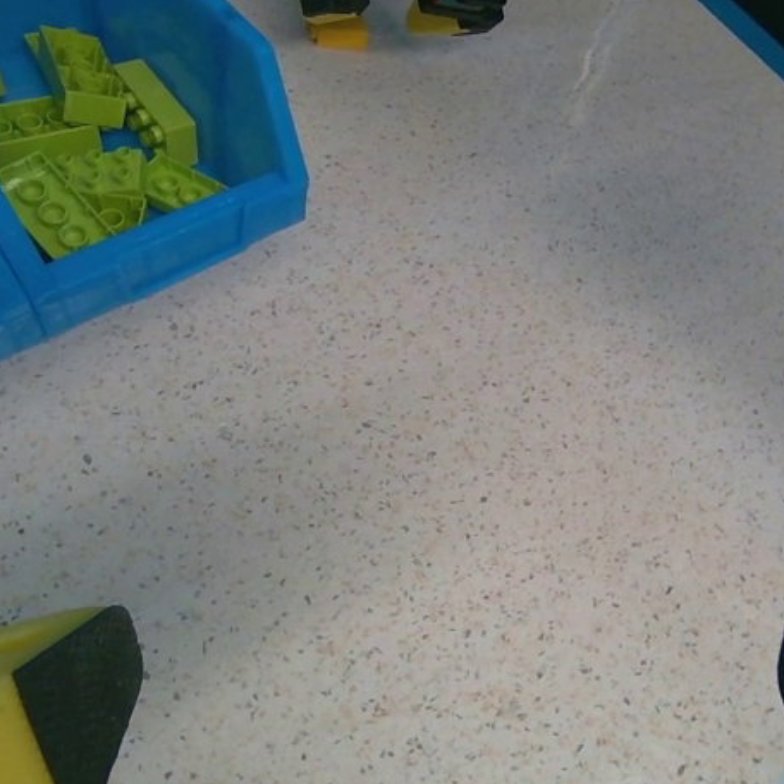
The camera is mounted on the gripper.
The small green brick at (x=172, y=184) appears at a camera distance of 39.4 cm.
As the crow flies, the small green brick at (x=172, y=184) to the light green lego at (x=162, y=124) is 3.4 cm.
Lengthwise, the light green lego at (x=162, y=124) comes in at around 7.0 cm.
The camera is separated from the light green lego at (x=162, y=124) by 38.8 cm.
